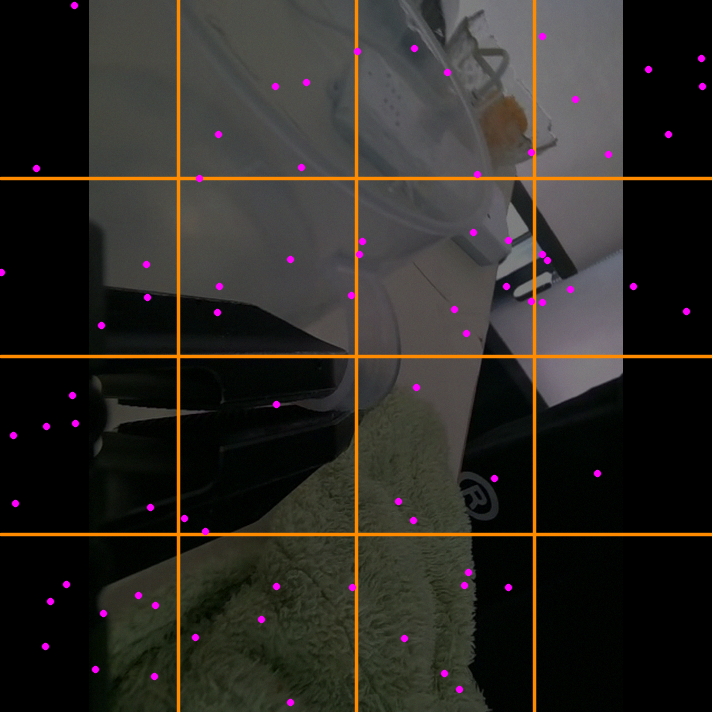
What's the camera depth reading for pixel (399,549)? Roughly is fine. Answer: 13 cm
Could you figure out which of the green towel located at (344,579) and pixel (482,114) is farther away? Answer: pixel (482,114)
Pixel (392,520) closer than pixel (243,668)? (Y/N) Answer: N
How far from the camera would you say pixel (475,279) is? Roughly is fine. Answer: 37 cm
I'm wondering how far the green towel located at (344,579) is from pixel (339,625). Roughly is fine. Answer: 1 cm
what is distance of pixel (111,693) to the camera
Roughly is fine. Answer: 9 cm
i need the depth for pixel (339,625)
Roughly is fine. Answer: 10 cm
